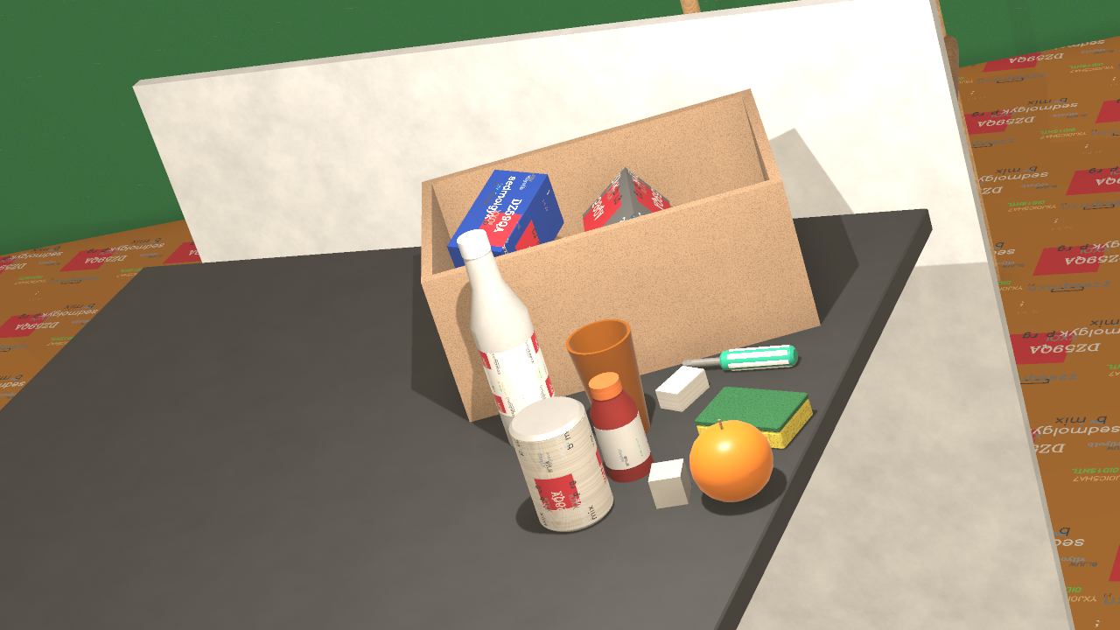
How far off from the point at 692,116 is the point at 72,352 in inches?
33.83

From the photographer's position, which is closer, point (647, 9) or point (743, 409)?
point (743, 409)

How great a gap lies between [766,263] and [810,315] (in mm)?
77

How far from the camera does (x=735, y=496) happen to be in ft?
6.983

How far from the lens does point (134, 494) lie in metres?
2.503

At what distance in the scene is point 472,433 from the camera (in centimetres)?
241.1

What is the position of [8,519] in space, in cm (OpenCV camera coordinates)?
(-60.3, 22.3, 253.6)

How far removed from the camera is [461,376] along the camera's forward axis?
2.409m

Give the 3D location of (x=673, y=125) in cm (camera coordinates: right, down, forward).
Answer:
(12.5, -20.9, 256.4)

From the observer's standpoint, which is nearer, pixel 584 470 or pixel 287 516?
pixel 584 470

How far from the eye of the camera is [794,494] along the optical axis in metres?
2.169

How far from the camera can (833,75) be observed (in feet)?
8.780

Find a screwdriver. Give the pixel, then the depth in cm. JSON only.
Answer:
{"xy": [751, 358], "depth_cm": 235.1}

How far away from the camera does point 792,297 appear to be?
7.833ft

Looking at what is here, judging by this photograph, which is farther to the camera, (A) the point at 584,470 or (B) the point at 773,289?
(B) the point at 773,289

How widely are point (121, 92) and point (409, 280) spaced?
250.0 centimetres

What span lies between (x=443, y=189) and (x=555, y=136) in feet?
1.041

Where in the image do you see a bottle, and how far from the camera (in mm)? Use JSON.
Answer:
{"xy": [619, 430], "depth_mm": 2212}

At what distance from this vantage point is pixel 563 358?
2.406 metres
